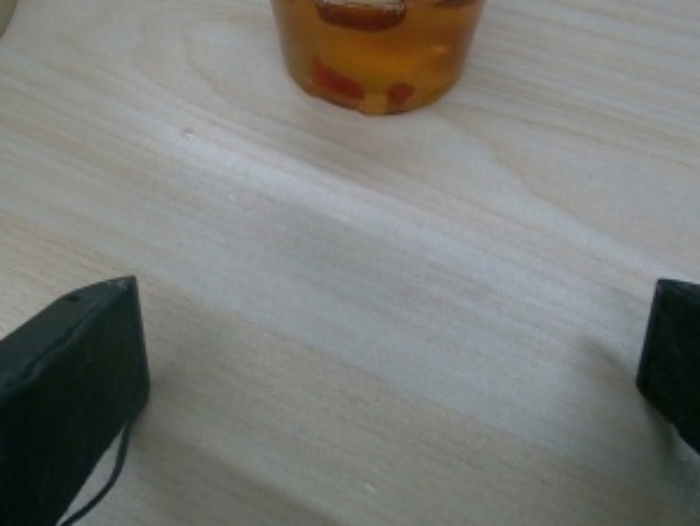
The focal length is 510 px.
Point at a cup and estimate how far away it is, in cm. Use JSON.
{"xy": [374, 31], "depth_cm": 10.7}
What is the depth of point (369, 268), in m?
0.108
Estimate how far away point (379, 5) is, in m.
0.102
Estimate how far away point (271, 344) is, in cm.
10.1
